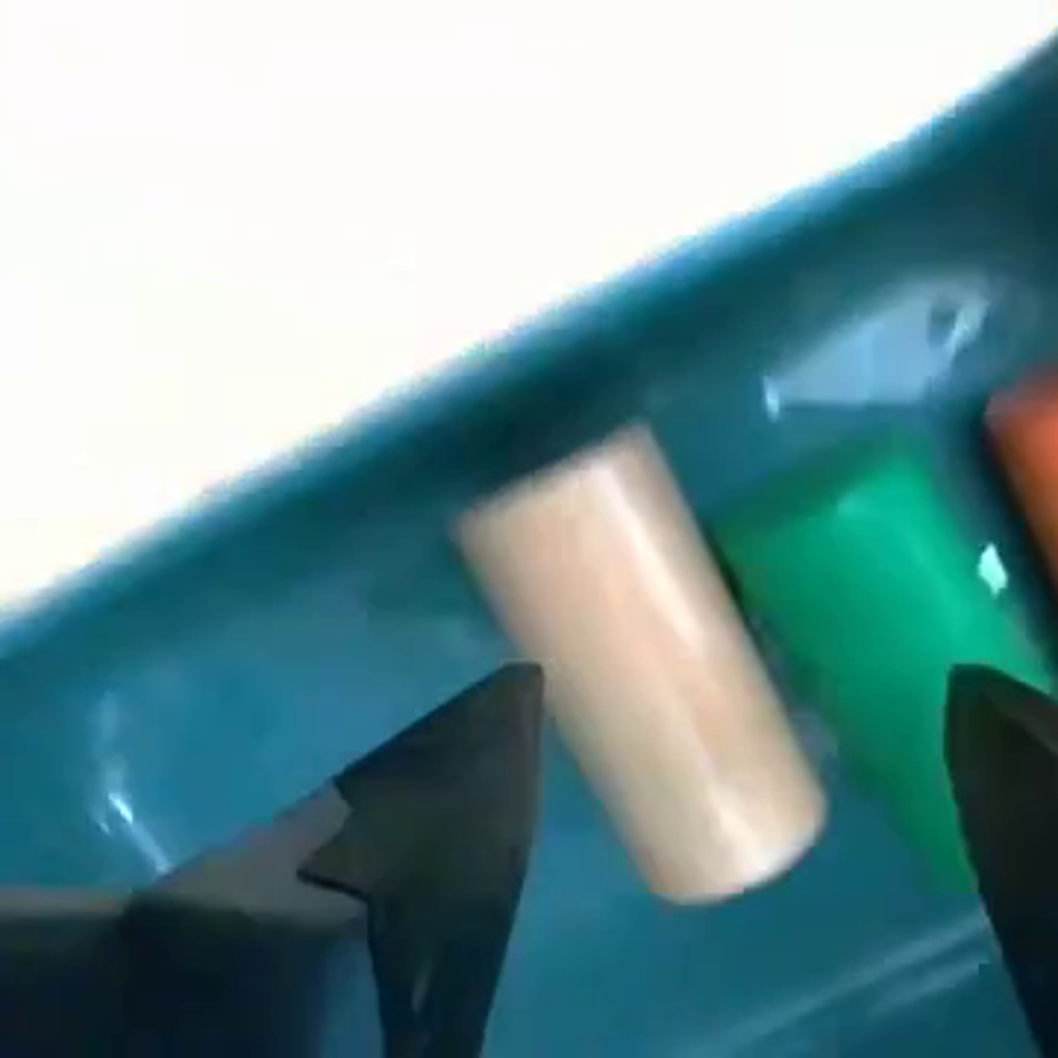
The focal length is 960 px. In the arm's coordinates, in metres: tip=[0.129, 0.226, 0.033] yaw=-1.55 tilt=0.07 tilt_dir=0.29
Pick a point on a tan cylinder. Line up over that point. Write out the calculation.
Tan cylinder: pixel (580, 545)
Where the gripper would land: (736, 617)
Error right in the image ≈ -0.021 m
Error up in the image ≈ 0.012 m
Image right, in the arm's axes = (cos(yaw), sin(yaw)) = (cos(-1.55), sin(-1.55)) = (0.021, -1.000)
Image up, in the arm's axes = (-sin(yaw), cos(yaw)) = (1.000, 0.021)
Move = error right × image right + error up × image up = -0.021 × (0.021, -1.000) + 0.012 × (1.000, 0.021) = (0.012, 0.021) m
Target = tip + move = (0.129, 0.226) + (0.012, 0.021) = (0.141, 0.247) m
Length of the move = √(0.012² + 0.021²) = 0.024 m
Lined up to begin with (within 0.02 m)? 0.024 ≥ 0.02, so no
